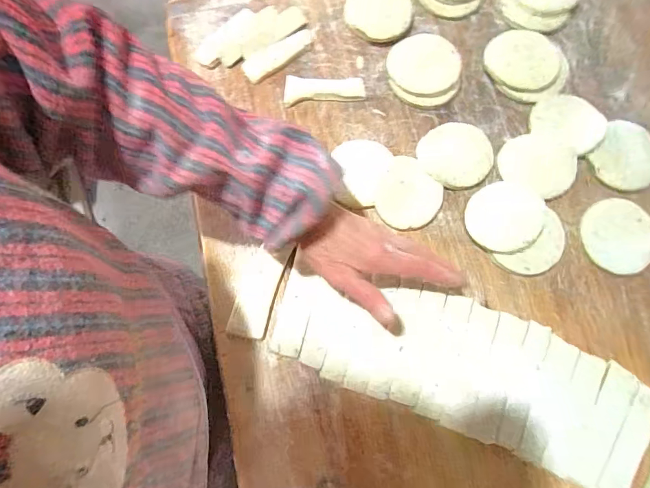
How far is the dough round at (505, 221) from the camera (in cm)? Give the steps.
Endpoints: (464, 216), (545, 216)
Physical size: about 8.2 cm
Size in pixels = 545 - 464 = 81 px
Focal length: about 410 px
Distance from the camera = focal length * physical size / size in pixels = 410 * 8.2 / 81 = 41.5 cm
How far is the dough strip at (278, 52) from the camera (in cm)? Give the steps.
Endpoints: (244, 74), (313, 32)
Physical size: about 9.5 cm
Size in pixels = sqrt((313 - 244)^2 + (74 - 32)^2) = 81 px
Distance from the camera = focal length * physical size / size in pixels = 410 * 9.5 / 81 = 48.1 cm
